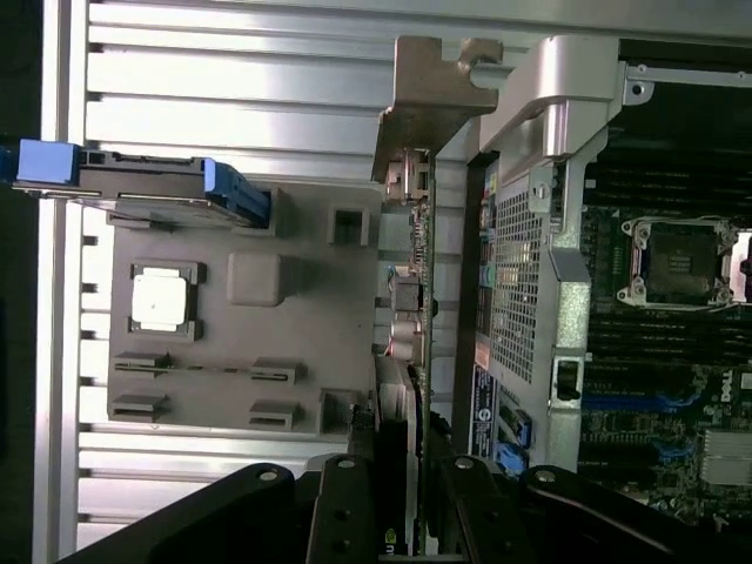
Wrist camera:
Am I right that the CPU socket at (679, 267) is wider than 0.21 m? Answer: No
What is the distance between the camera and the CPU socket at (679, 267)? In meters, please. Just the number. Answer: 0.376
